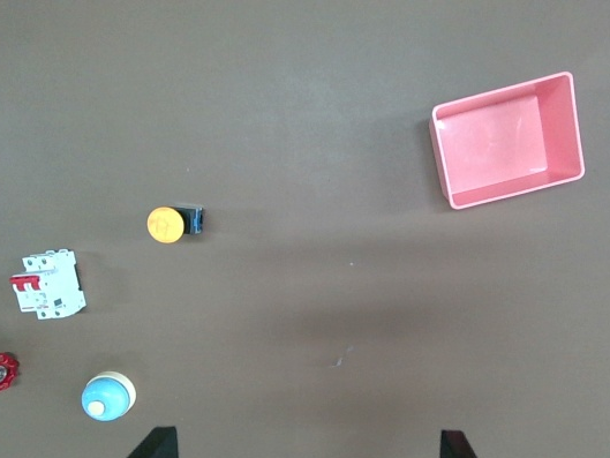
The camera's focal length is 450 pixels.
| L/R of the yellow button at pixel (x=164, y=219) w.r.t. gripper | left |
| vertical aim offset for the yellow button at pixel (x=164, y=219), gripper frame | 3.4 in up |
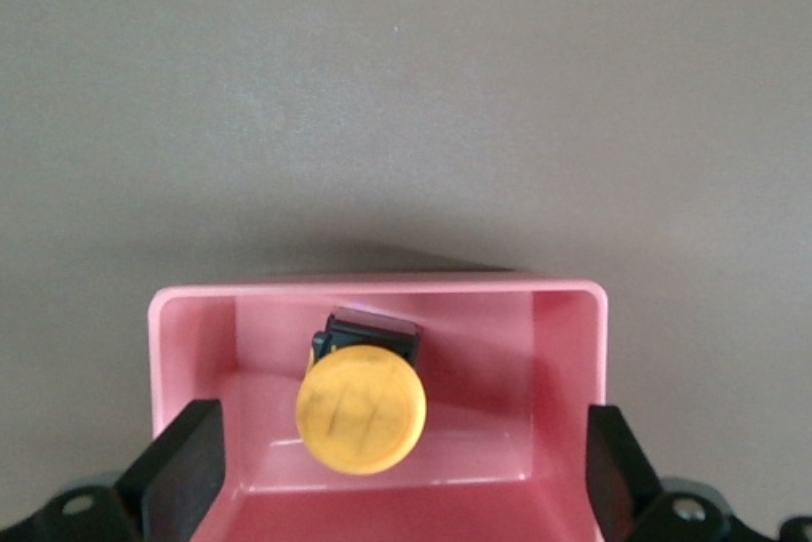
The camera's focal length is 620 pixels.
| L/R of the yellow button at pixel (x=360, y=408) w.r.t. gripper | left |
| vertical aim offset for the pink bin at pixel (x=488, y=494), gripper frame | 3.2 in down |
